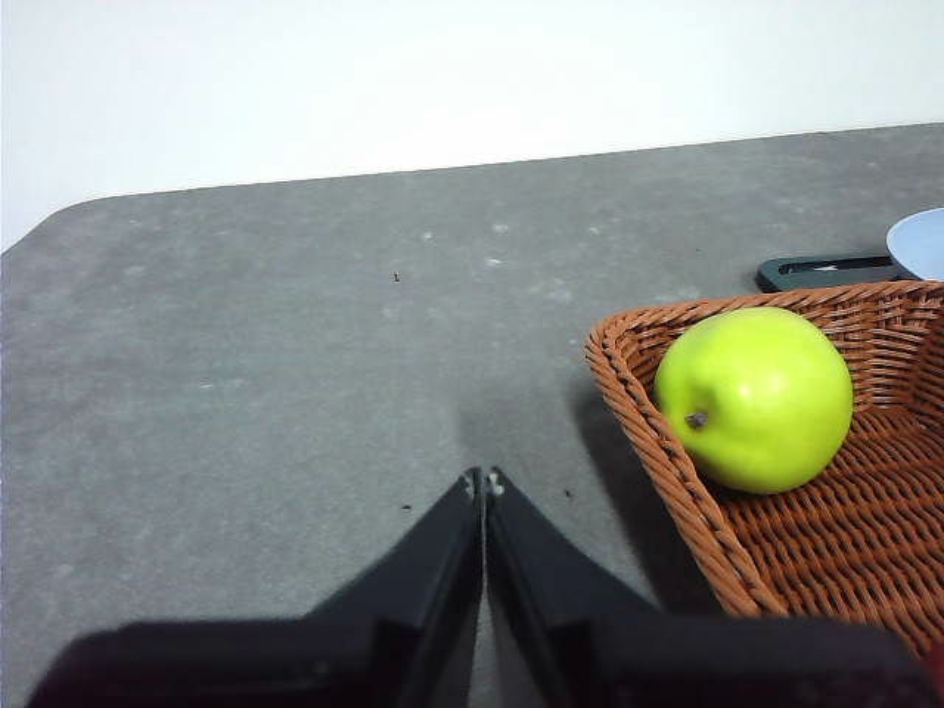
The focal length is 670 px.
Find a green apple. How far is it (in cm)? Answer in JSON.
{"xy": [752, 400], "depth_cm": 24.1}
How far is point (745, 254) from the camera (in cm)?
51.8
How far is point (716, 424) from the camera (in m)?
0.246
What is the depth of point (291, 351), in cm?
42.3
